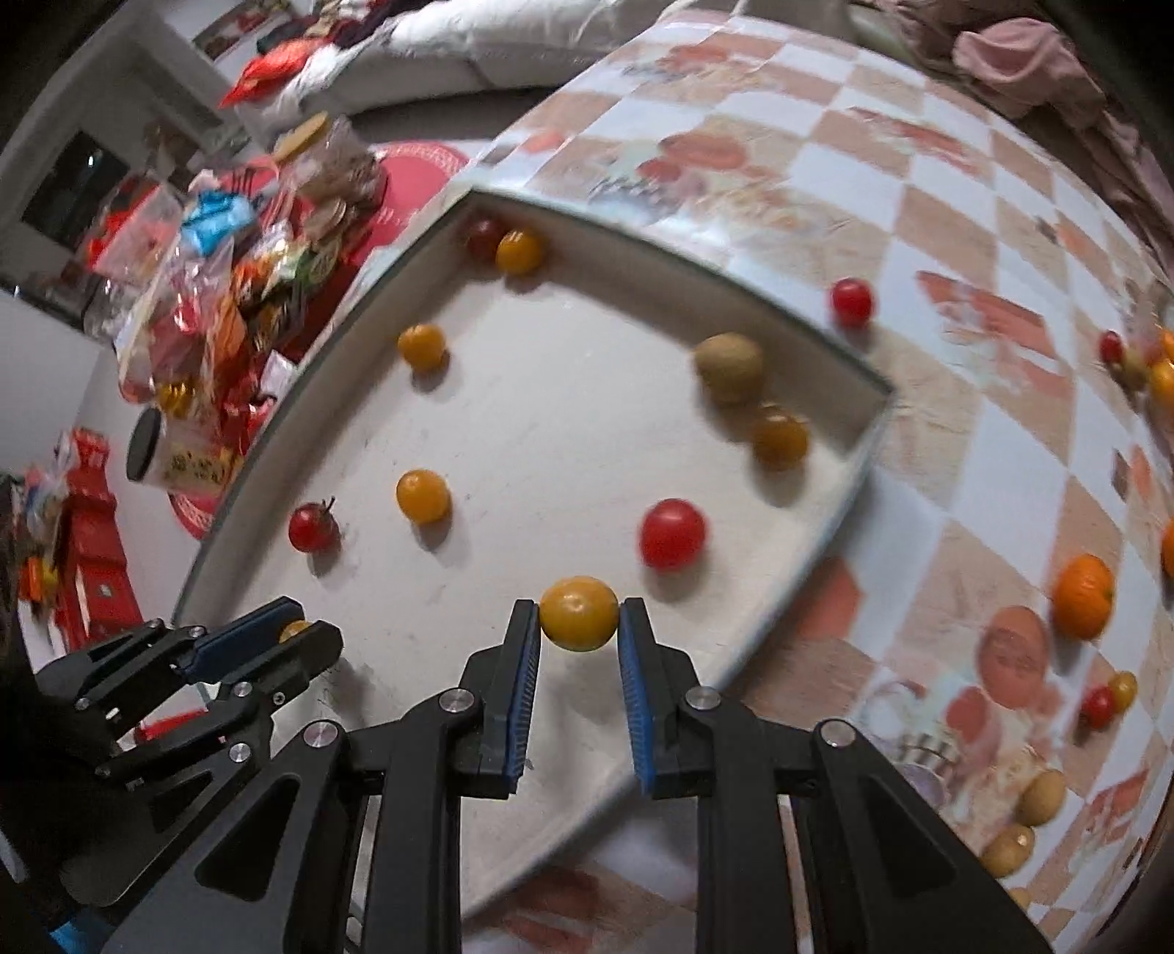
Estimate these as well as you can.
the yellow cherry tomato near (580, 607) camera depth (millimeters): 113
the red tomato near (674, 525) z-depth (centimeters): 13.4
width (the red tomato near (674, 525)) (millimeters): 21
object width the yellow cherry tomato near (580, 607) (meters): 0.021
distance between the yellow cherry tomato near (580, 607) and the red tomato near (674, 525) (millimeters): 41
